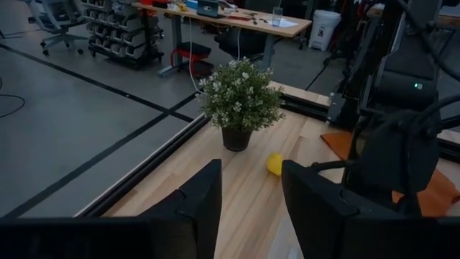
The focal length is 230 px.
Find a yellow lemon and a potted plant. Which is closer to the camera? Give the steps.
Yellow lemon: pixel (275, 158), depth ~ 53.2 cm
Potted plant: pixel (240, 101), depth ~ 46.6 cm
Depths: 46.6 < 53.2
Closer: potted plant
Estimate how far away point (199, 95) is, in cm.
53.8
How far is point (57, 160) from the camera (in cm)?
171.6
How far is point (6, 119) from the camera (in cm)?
205.9
